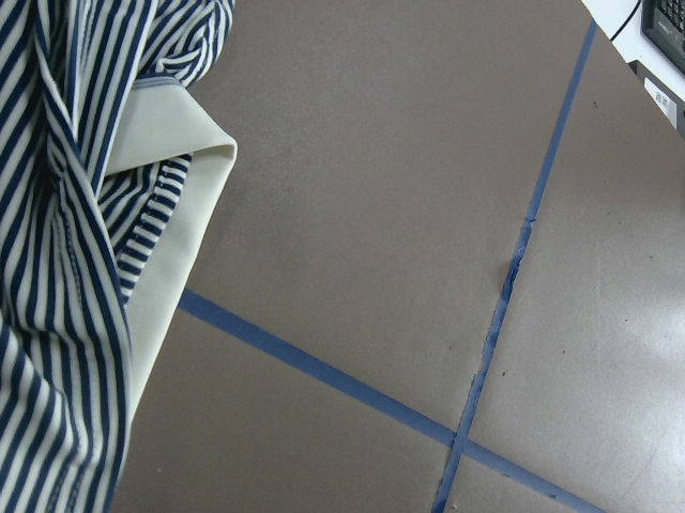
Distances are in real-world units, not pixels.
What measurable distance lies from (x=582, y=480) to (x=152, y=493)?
0.33 m

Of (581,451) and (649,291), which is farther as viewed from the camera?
(649,291)

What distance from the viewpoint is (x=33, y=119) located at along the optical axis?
0.20 metres

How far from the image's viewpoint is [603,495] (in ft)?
1.33

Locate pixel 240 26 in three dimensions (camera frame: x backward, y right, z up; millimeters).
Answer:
(-264, -55, 122)

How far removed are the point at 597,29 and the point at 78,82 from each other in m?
0.46

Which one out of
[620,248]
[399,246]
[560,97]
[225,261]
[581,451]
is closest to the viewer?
[225,261]

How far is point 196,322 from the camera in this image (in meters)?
0.24

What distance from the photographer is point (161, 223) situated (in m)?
0.22

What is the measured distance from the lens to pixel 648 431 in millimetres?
454

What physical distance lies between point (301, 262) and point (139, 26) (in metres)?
0.14

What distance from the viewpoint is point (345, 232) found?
290 millimetres

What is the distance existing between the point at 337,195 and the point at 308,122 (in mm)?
44

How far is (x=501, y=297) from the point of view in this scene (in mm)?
360

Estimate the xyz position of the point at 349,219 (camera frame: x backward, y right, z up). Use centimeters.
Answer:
(-29.2, 0.3, 2.1)

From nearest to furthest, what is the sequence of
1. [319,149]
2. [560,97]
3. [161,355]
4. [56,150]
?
[56,150] < [161,355] < [319,149] < [560,97]

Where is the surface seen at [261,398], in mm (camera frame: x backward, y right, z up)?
(-253, -42, -73)

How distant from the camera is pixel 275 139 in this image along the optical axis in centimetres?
27.0

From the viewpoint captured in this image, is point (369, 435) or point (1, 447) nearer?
point (1, 447)

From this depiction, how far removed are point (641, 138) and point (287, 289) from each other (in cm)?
42.3

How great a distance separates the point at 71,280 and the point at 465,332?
241 mm

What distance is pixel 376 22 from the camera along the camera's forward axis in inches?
12.44

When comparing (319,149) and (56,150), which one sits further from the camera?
(319,149)
